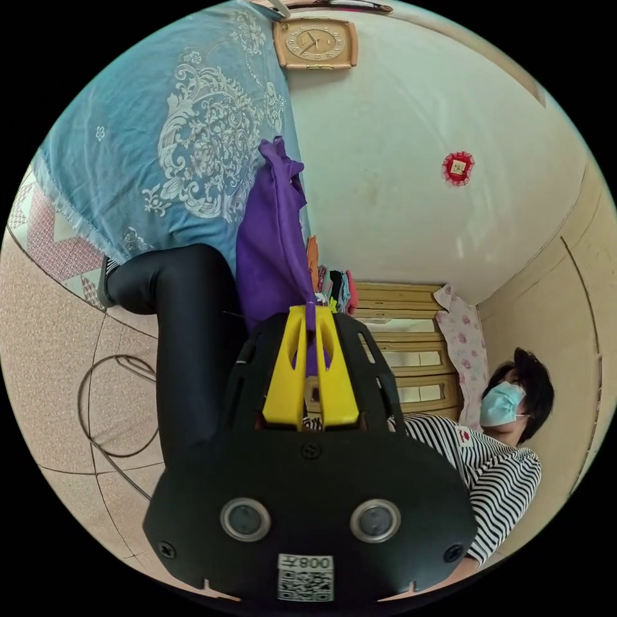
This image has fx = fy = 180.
Input: Is the point at (365, 178) more in the foreground than the point at (226, 161)?
Output: No
Input: Could you check which is nearer to the camera, the point at (402, 286) or the point at (331, 152)? Reply in plain English.
Output: Between the point at (402, 286) and the point at (331, 152), the one that comes first in depth is the point at (331, 152).
Input: Estimate the camera's range to the point at (426, 398). Reply in plain English.
Output: The camera sees the point at (426, 398) at a depth of 2.03 m.
Input: How far does the camera sit from the point at (435, 362)? Reply in plain English.
Output: The point at (435, 362) has a depth from the camera of 2.21 m.
Input: The point at (380, 186) — depth? Reply in plain English.
Output: The depth at the point at (380, 186) is 1.36 m.
Input: Distance between the point at (435, 362) and the point at (226, 161) please
Reply in plain English.
Output: Taking depth into account, the point at (435, 362) and the point at (226, 161) are 2.99 m apart.
Input: Please compute the straight-line distance between the point at (426, 398) and the point at (402, 286). Reply in plain English.
Output: A string stretched from the point at (426, 398) to the point at (402, 286) would measure 1.75 m.
